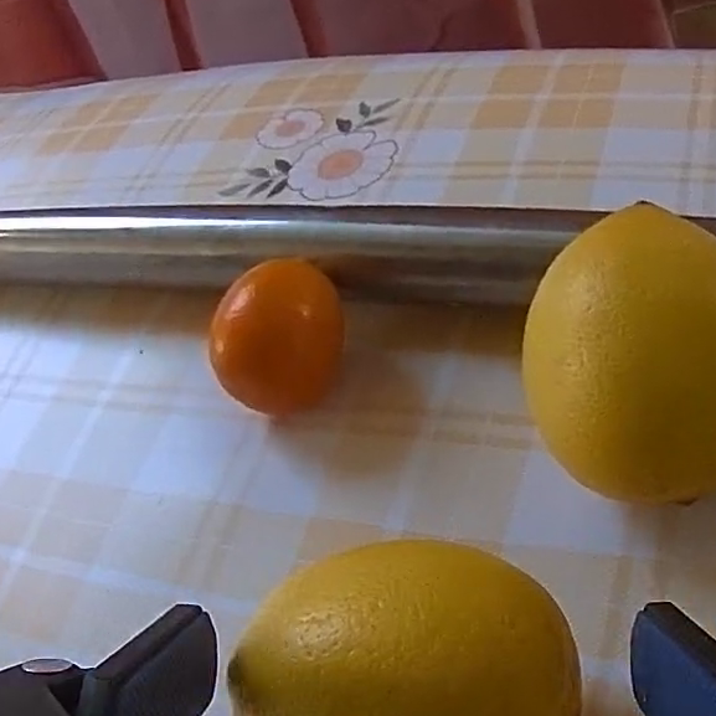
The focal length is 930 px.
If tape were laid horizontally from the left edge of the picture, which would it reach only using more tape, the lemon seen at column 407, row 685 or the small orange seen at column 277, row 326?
the lemon

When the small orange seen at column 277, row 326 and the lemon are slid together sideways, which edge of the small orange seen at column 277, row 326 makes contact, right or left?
right

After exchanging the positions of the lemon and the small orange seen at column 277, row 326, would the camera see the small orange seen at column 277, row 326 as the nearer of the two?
yes

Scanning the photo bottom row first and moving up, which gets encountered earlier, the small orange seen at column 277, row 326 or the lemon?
the lemon

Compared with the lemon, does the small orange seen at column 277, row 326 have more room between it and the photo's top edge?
no

